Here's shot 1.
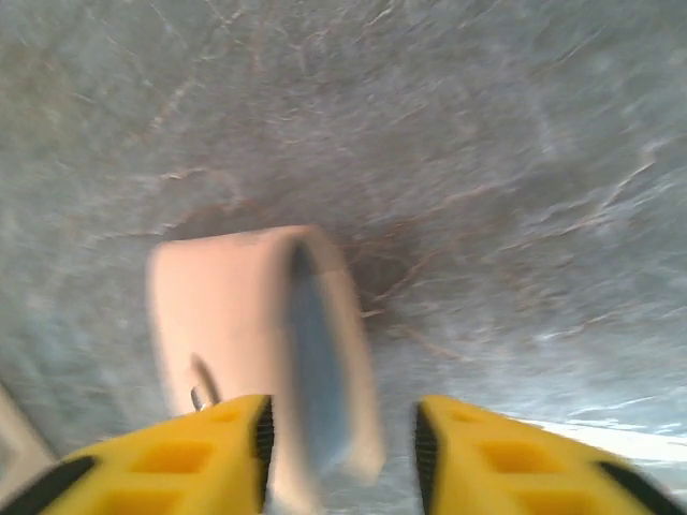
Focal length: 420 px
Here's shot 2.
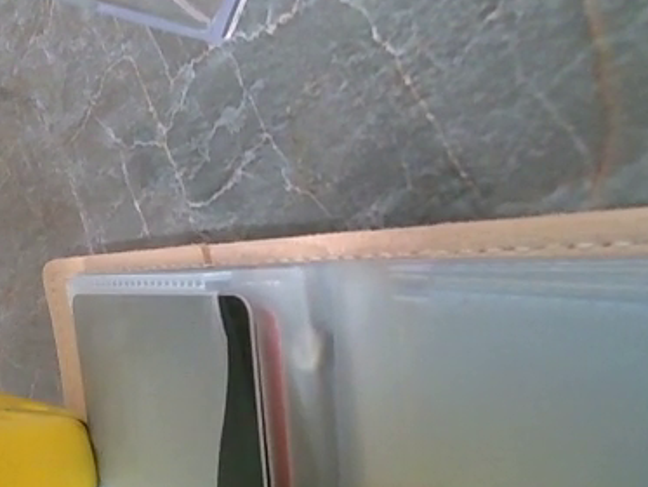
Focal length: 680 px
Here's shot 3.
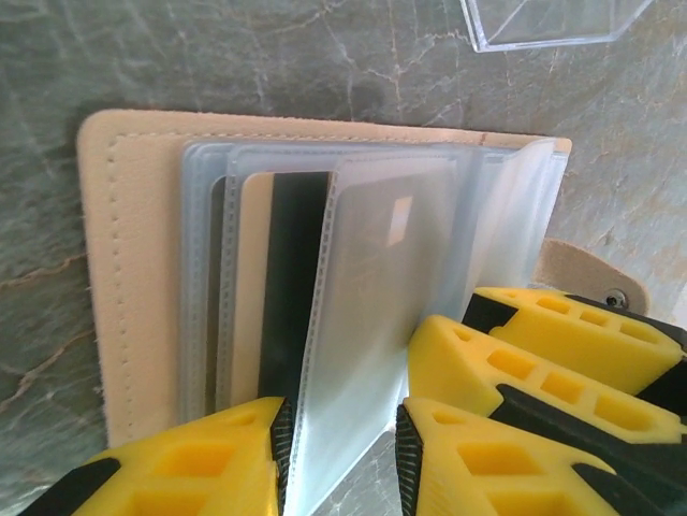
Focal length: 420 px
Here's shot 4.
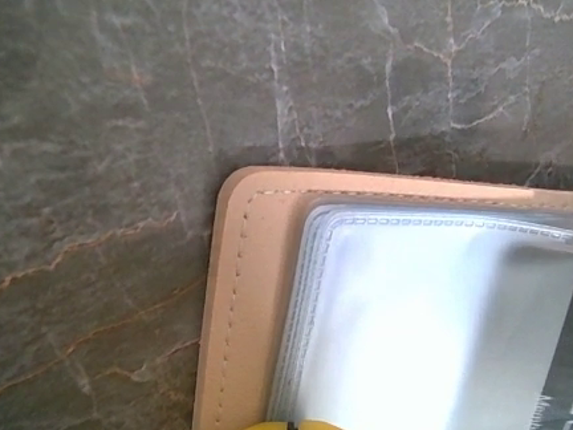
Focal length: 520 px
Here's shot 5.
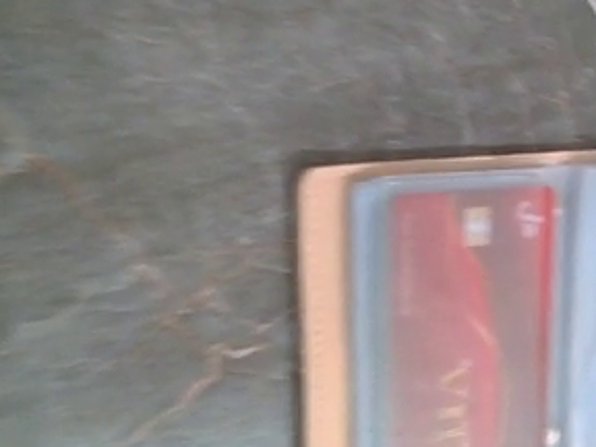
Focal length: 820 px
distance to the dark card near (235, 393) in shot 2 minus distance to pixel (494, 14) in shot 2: 3 centimeters.
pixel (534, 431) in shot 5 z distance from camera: 24 centimeters.
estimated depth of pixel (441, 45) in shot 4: 9 centimeters.
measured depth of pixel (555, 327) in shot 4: 10 centimeters.
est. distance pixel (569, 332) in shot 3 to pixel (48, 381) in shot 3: 13 centimeters.
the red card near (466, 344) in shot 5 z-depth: 22 centimeters.
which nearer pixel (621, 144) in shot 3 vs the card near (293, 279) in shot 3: The card near (293, 279) in shot 3.
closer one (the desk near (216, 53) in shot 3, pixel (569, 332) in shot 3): The desk near (216, 53) in shot 3.
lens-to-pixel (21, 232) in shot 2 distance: 16 centimeters.
